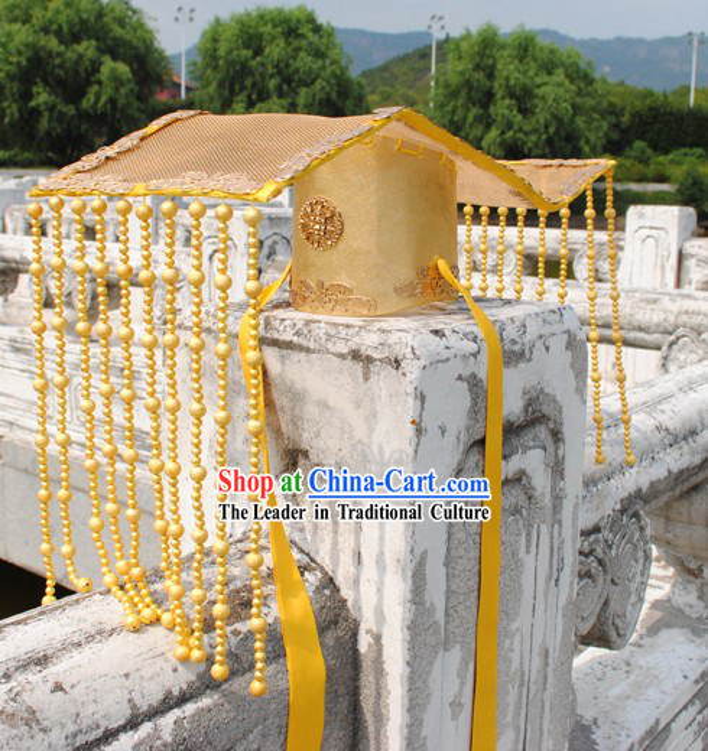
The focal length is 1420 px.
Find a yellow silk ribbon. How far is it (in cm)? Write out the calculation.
Location: (486, 536)
Edge pixels: (438, 259), (490, 748)
Apparent size = √((490 - 438)² + (748 - 259)²) = 492 px
Physical size ≈ 43.9 cm
Depth = focal length × physical size / apparent size = 1420 × 43.9 / 492 = 126.7 cm
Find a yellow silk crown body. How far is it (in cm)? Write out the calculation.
Location: (374, 230)
Edge pixels: (312, 312), (434, 150)
Apparent size = √((434 - 312)² + (312 - 150)²) = 203 px
Physical size ≈ 17.9 cm
Depth = focal length × physical size / apparent size = 1420 × 17.9 / 203 = 125.2 cm
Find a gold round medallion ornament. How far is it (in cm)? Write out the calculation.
Location: (320, 223)
Edge pixels: (315, 197), (325, 249)
Apparent size = √((325 - 315)² + (249 - 197)²) = 53 px
Physical size ≈ 4.7 cm
Depth = focal length × physical size / apparent size = 1420 × 4.7 / 53 = 125.9 cm
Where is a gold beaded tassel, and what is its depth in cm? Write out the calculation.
Location: (256, 458)
Edge pixels: (252, 207), (260, 692)
Apparent size = √((260 - 252)² + (692 - 207)²) = 485 px
Physical size ≈ 39.7 cm
Depth = focal length × physical size / apparent size = 1420 × 39.7 / 485 = 116.2 cm
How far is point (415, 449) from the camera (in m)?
1.155
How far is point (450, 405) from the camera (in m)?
1.178
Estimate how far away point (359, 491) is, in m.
1.186
